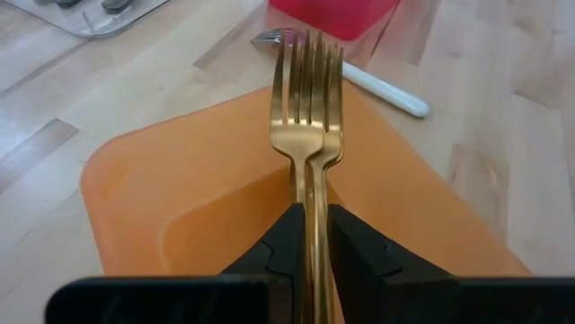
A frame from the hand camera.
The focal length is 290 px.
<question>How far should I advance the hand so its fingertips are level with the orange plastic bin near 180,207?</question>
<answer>5.6 cm.</answer>
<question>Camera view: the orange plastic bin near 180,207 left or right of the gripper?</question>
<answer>Left.</answer>
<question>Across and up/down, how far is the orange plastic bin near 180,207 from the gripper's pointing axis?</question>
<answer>7.5 cm left; 2.7 cm down.</answer>
